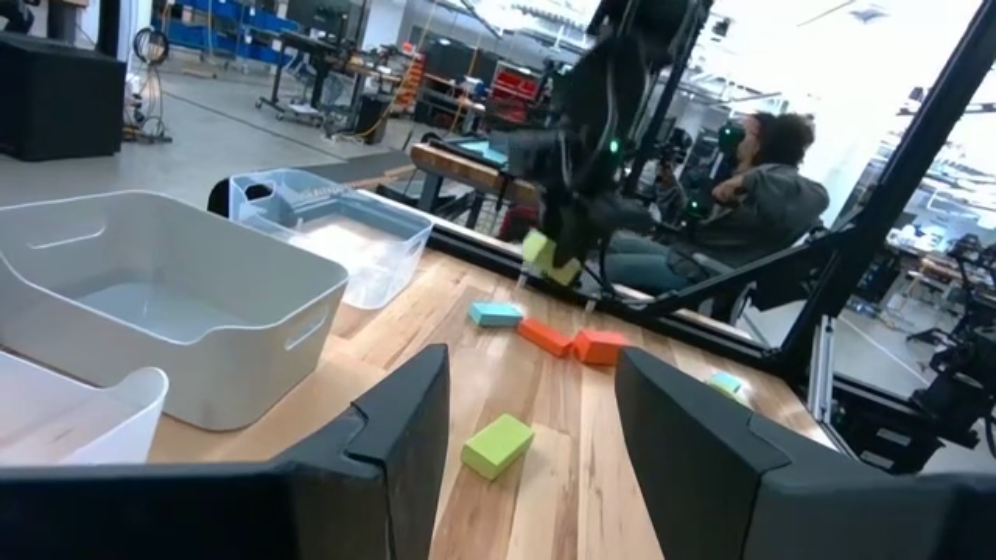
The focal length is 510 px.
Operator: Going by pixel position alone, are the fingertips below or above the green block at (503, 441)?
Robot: above
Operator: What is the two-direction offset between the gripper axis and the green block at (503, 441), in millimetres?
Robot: left by 9; down by 174
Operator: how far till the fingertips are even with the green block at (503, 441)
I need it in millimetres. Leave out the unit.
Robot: 207
